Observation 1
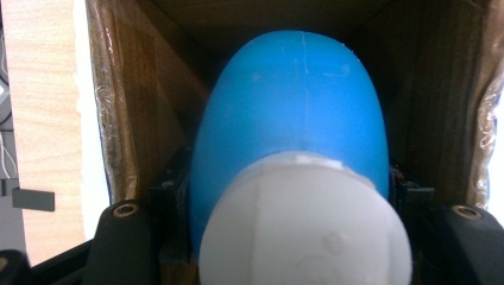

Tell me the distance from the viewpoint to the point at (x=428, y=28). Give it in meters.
0.075
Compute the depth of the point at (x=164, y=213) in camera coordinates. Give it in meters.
0.073
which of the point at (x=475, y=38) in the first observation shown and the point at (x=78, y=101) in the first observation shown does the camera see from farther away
point at (x=78, y=101) in the first observation shown
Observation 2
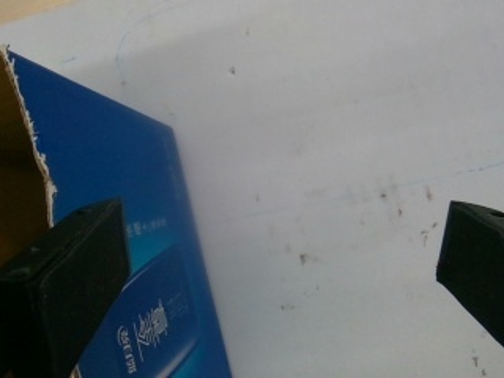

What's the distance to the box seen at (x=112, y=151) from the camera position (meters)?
0.174
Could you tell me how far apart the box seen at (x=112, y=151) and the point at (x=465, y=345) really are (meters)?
0.276
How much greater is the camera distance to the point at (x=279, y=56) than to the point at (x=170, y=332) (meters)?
0.073
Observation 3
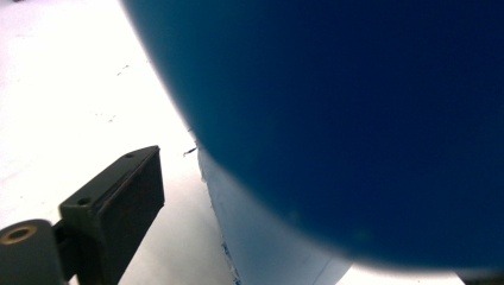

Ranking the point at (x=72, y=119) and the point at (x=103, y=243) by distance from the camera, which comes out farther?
point at (x=72, y=119)
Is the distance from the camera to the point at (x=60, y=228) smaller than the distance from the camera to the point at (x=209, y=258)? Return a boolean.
True
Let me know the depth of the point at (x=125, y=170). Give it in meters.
0.078
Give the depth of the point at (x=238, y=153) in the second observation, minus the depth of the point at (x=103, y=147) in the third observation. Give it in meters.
0.082
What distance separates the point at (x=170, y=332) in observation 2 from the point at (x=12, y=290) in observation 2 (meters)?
0.150
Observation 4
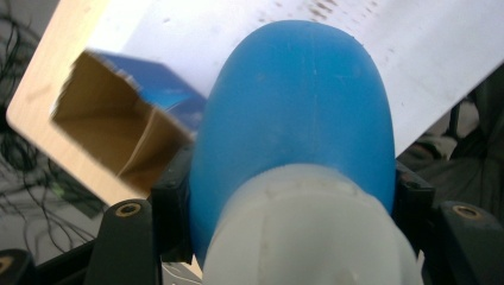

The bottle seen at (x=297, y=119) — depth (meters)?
0.071
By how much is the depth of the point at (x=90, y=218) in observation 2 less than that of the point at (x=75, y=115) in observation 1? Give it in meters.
0.166
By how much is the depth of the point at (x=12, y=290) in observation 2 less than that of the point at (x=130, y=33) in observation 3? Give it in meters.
0.206
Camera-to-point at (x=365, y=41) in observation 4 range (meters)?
0.370
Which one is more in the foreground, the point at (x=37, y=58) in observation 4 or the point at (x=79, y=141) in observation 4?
point at (x=79, y=141) in observation 4
